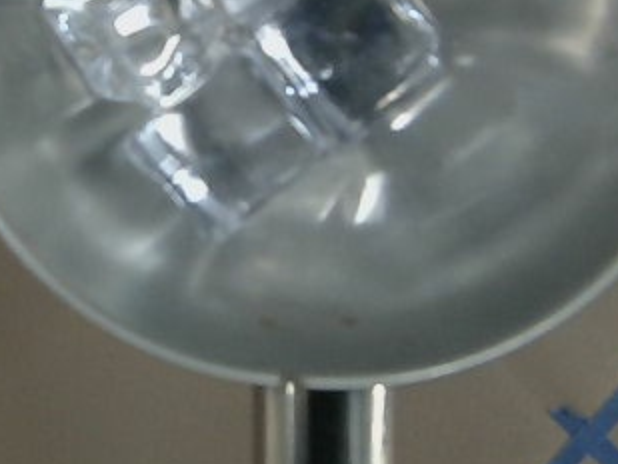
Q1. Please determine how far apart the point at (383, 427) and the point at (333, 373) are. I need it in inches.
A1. Looks like 0.4 in.

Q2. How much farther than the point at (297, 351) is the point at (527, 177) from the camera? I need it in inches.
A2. Just about 0.9 in.

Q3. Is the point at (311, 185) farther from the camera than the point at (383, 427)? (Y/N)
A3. Y

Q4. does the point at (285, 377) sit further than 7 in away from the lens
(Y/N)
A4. N

